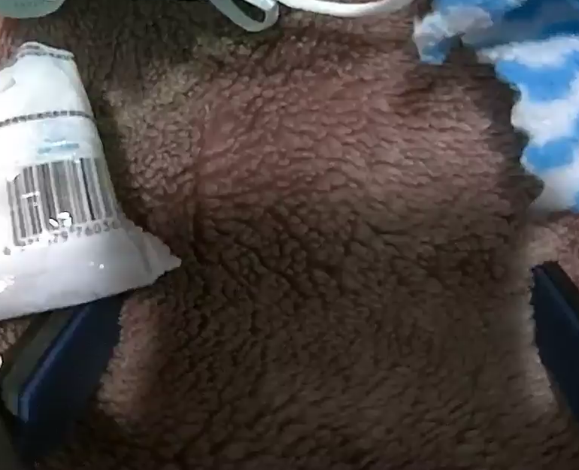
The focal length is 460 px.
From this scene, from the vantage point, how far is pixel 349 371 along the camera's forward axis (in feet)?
0.234

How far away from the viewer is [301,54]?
89 mm

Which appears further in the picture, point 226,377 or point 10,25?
point 10,25

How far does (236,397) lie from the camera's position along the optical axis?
72 millimetres

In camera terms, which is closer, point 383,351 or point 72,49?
point 383,351

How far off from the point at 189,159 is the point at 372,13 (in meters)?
0.047

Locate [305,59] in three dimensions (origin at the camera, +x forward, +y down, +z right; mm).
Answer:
(88, -35, 3)

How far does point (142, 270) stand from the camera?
7.8 centimetres

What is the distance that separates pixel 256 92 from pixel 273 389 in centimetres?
5.6

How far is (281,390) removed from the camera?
0.235 ft

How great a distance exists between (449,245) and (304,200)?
0.026m

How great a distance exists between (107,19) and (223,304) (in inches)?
2.85

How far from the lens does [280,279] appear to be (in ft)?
0.253

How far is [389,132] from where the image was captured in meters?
0.082

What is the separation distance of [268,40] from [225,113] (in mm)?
19

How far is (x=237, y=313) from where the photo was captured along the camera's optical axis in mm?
77

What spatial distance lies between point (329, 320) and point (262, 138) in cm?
3.6

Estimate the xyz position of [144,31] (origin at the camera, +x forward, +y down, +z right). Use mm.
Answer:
(94, -45, -34)

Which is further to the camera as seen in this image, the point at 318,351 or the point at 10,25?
the point at 10,25

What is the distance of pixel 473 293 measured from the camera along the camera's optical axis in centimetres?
7.2

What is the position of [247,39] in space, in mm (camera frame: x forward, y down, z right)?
(91, -41, -9)
